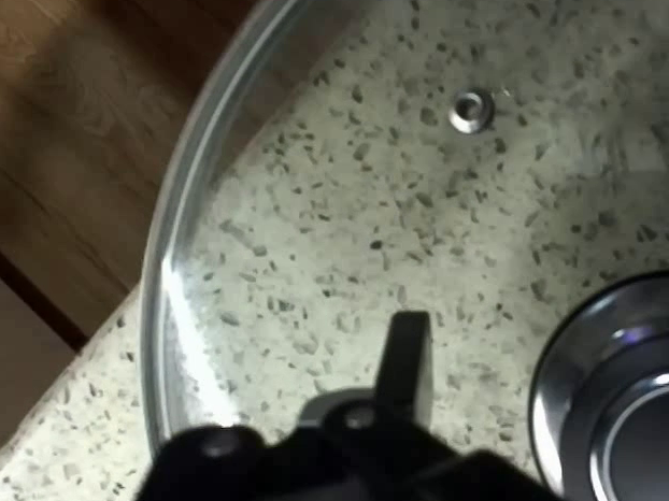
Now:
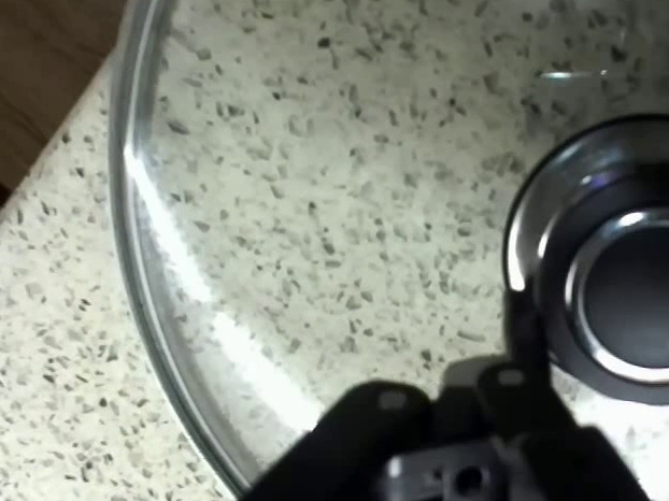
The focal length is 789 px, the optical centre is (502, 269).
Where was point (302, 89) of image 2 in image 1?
[352, 287]
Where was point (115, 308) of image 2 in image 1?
hidden
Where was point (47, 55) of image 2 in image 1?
[119, 192]
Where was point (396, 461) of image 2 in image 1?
on the gripper
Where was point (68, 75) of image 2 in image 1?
[135, 211]
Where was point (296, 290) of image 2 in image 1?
hidden
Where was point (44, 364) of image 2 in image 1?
out of view
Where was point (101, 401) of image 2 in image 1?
out of view
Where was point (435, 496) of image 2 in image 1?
on the gripper
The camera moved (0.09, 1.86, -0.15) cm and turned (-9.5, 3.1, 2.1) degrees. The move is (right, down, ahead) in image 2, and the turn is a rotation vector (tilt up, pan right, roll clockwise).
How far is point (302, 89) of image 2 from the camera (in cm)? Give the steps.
Same point in image 1: (352, 287)
Lens distortion: small
Without the rotation = (352, 287) rotated by (9.5, -3.1, -2.1) degrees = (304, 161)
Shift in y = 161 − 89 = 72 px
Pixels from centre = 161 − 269 = -108 px
Depth = (focal length × move down − pixels from centre × move ahead) ÷ shift = (789 × 1.86 − (-108) × (-0.15)) ÷ 72 = (1467.54 − 16.2) ÷ 72 = 1451.34 ÷ 72 = 20.2 cm
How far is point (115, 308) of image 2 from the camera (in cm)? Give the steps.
Same point in image 1: hidden, so can't triangulate
Depth ≈ 22.1 cm
